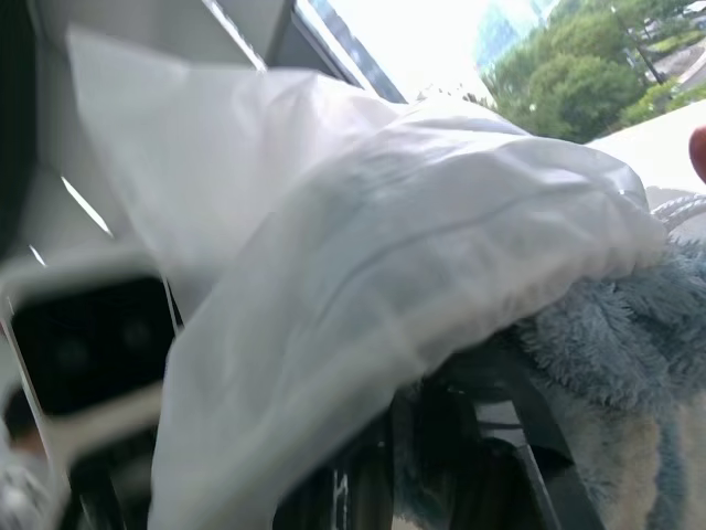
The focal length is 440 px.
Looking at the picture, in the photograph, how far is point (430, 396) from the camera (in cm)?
6.8

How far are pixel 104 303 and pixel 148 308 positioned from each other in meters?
0.01

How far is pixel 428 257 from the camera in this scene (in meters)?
0.07

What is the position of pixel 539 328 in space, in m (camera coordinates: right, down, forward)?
(0.033, 0.011, 0.075)

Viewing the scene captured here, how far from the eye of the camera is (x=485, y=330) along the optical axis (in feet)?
0.23

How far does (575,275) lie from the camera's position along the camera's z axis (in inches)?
2.93

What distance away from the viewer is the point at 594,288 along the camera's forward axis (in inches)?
3.09

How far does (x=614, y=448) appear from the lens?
0.08 meters

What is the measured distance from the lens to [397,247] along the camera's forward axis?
6.9 cm

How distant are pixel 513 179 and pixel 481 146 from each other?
0.039 ft

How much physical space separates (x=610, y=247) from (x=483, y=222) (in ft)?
0.08

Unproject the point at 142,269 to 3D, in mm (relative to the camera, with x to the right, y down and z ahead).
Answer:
(-63, 2, 131)

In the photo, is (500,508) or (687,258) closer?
(500,508)

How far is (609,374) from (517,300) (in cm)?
2.3

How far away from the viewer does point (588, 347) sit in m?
0.07

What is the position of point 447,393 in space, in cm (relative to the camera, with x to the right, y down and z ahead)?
(1.4, 1.9, 6.4)

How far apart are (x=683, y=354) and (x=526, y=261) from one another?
38mm

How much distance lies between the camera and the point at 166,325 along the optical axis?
0.431 ft
